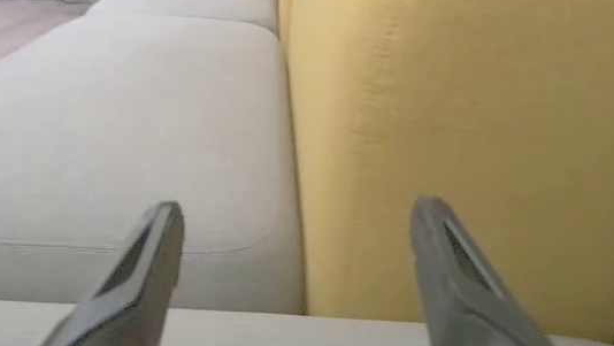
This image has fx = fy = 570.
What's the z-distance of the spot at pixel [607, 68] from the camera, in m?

0.432 m

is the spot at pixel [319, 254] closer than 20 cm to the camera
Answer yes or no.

no

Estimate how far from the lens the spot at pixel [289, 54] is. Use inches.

51.4 in

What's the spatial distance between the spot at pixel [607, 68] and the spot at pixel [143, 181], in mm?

456 mm

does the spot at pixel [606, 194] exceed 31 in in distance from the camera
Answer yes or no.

no

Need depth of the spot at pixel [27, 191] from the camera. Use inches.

22.8 in

